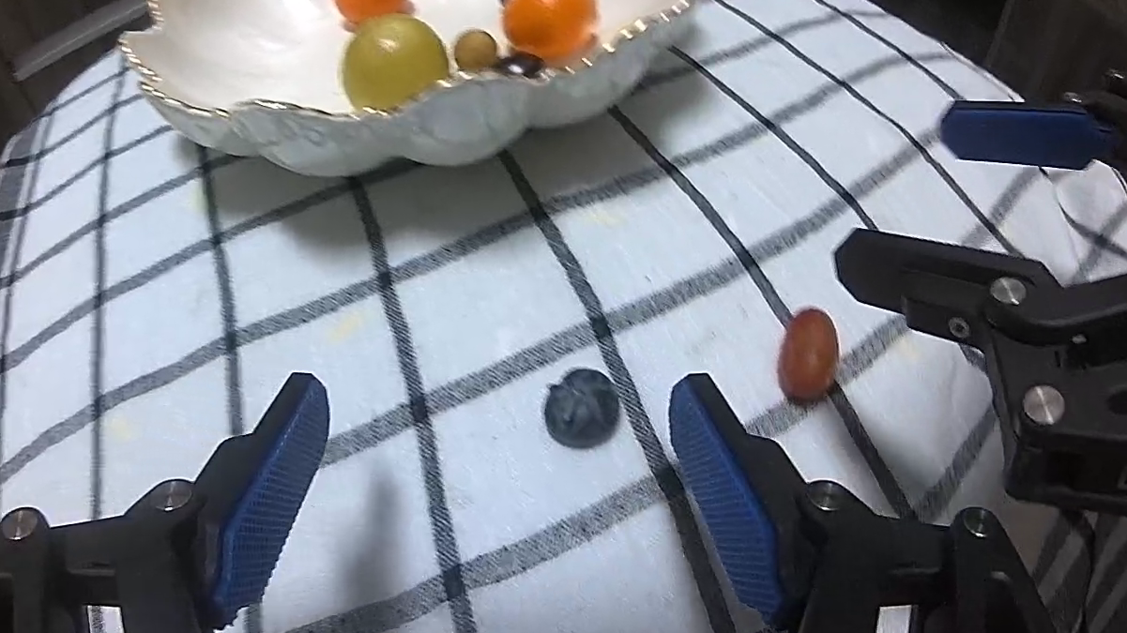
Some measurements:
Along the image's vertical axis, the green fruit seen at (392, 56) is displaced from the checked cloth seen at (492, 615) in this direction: up.
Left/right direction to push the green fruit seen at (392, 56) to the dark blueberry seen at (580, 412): right.
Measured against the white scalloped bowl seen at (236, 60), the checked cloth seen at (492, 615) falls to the right in the image.
